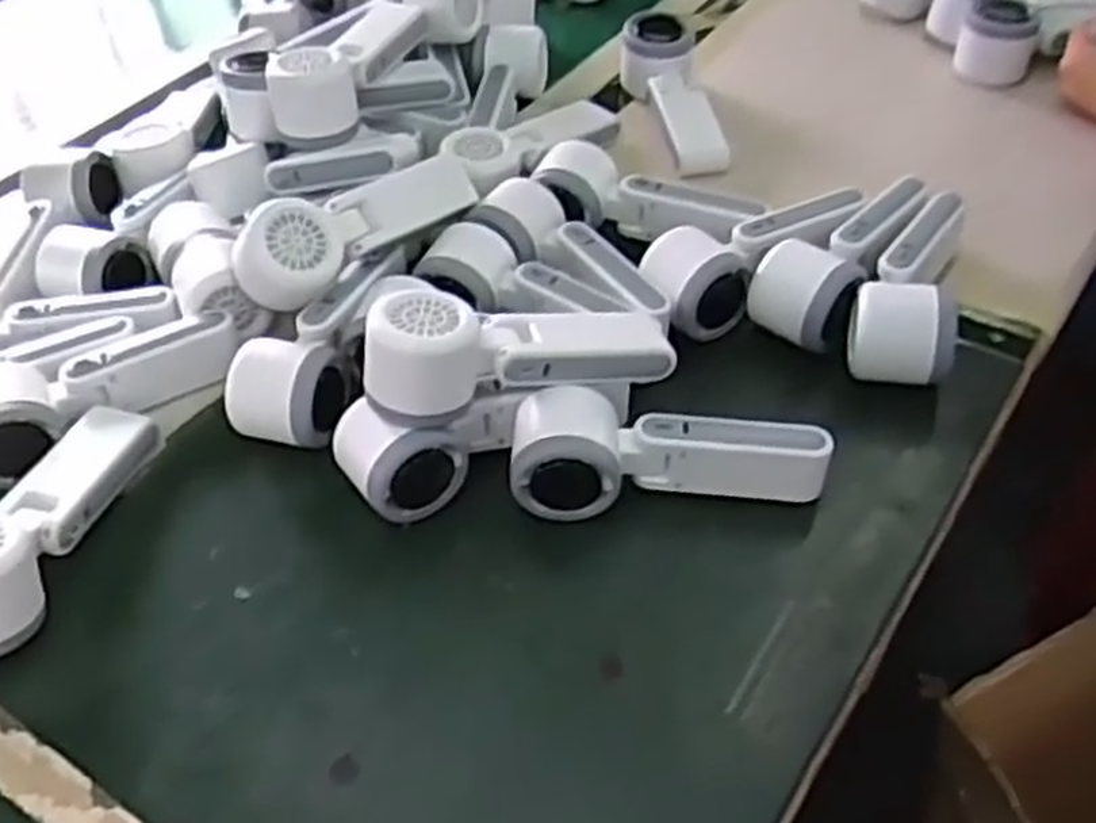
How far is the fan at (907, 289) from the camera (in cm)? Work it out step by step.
Edges: (936, 193), (919, 385)
Actual size ≈ 12.0 cm
Size in the image = sqrt((936 - 919)^2 + (385 - 193)^2) = 193 px
Focal length ≈ 1040 px
Depth = focal length * actual size / size in the image = 1040 * 12.0 / 193 = 64.7 cm
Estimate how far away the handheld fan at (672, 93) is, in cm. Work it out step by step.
Edges: (644, 11), (694, 176)
Actual size ≈ 13.5 cm
Size in the image = sqrt((694 - 644)^2 + (176 - 11)^2) = 172 px
Depth = focal length * actual size / size in the image = 1040 * 13.5 / 172 = 81.6 cm
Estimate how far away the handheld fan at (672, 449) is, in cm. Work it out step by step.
Edges: (511, 451), (833, 451)
Actual size ≈ 17.5 cm
Size in the image = 833 - 511 = 322 px
Depth = focal length * actual size / size in the image = 1040 * 17.5 / 322 = 56.5 cm
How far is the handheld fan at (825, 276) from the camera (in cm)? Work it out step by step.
Edges: (908, 176), (795, 345)
Actual size ≈ 12.9 cm
Size in the image = sqrt((908 - 795)^2 + (345 - 176)^2) = 203 px
Depth = focal length * actual size / size in the image = 1040 * 12.9 / 203 = 66.1 cm
